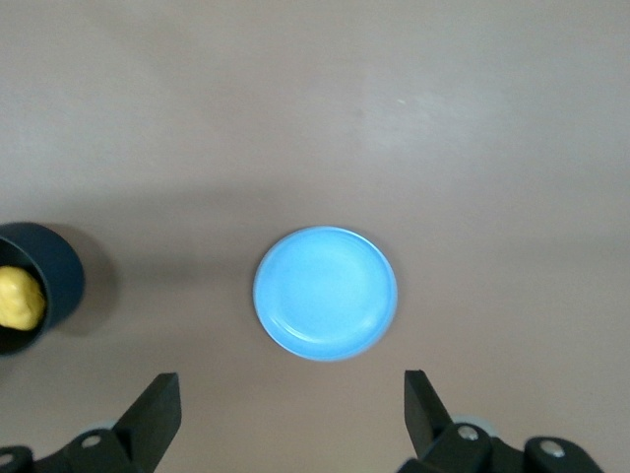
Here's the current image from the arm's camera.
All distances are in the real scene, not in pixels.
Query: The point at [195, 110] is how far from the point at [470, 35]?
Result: Measured point to point, the point at [470, 35] and the point at [195, 110] are 36.8 cm apart.
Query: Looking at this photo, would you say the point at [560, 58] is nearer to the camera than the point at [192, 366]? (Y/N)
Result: Y
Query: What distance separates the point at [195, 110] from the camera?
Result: The range from the camera to the point at [195, 110] is 50.3 cm.
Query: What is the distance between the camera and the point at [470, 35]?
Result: The point at [470, 35] appears at a camera distance of 48.2 cm.
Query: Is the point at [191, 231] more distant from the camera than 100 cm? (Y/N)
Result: N
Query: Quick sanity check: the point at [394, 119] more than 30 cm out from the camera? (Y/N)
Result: Y
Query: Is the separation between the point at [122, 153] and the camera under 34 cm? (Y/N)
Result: N
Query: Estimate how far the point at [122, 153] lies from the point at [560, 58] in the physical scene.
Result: The actual distance between the point at [560, 58] and the point at [122, 153] is close to 59.1 cm.
